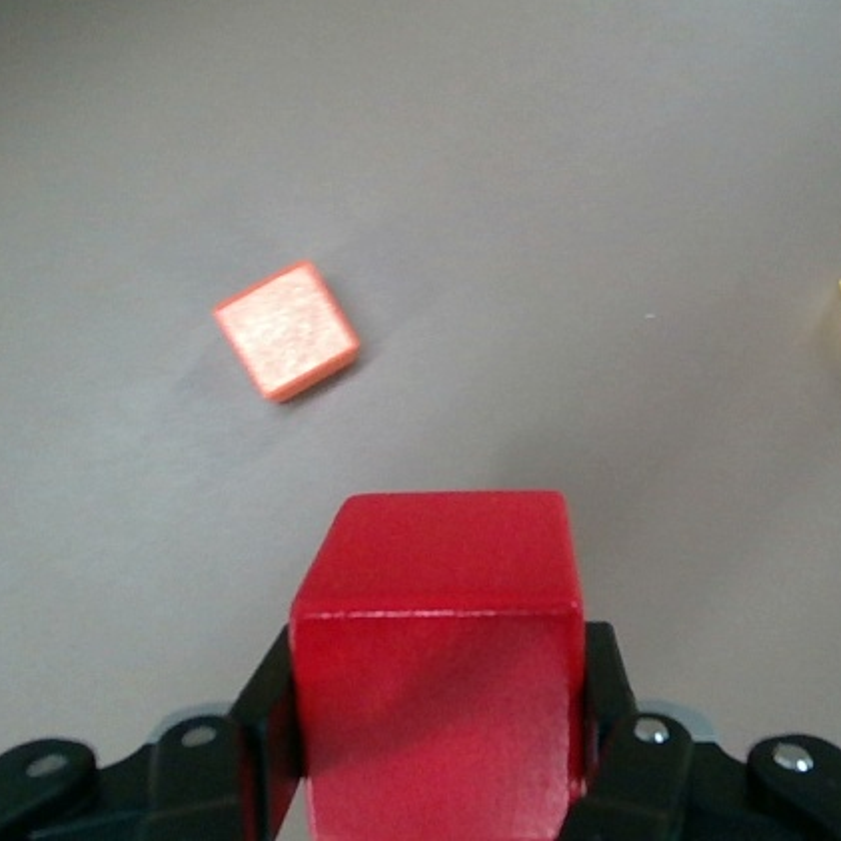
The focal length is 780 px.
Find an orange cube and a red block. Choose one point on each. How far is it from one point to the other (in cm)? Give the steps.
Orange cube: pixel (290, 332), depth ≈ 36.6 cm
Red block: pixel (436, 610), depth ≈ 12.8 cm
Gap in the image plane ≈ 10.4 cm
Depth gap = 36.6 - 12.8 = 23.8 cm
Distance = √(gap in the image plane² + depth gap²) = √(10.4² + 23.8²) = 26.0 cm
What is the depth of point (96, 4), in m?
0.407
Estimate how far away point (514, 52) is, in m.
0.454
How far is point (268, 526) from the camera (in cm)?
39.9
